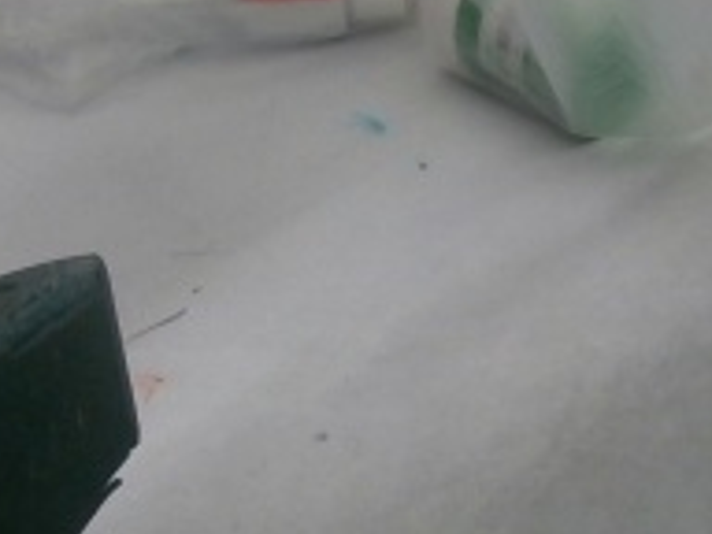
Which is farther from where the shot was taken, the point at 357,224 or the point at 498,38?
the point at 498,38

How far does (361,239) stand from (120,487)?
74 millimetres

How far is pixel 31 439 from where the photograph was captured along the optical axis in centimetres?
7.2

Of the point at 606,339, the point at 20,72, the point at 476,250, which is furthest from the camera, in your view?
the point at 20,72

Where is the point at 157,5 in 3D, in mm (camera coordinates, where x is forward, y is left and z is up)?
(258, 57, 77)

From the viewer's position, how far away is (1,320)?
75 mm

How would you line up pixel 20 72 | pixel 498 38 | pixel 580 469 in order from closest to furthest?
pixel 580 469, pixel 498 38, pixel 20 72

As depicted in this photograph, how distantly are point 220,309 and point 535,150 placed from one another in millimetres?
91

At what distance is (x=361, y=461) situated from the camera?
0.146m

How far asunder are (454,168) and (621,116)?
0.049 metres

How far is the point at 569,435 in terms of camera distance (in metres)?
0.147

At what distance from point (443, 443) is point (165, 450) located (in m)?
0.050

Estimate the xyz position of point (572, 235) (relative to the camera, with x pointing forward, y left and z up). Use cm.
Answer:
(18.6, -5.1, 0.8)

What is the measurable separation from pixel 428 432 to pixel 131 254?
80 mm

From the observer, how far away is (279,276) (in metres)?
0.180

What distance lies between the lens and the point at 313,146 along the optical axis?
0.696 ft

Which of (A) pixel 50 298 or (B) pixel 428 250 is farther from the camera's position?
(B) pixel 428 250

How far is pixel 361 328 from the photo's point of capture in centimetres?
16.9

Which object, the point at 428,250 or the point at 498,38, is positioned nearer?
the point at 428,250

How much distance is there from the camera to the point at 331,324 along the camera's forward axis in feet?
0.557

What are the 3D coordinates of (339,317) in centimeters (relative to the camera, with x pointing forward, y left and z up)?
(17.1, 0.3, -1.1)

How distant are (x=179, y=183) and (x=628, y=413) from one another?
4.67 inches

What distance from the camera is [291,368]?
162 mm
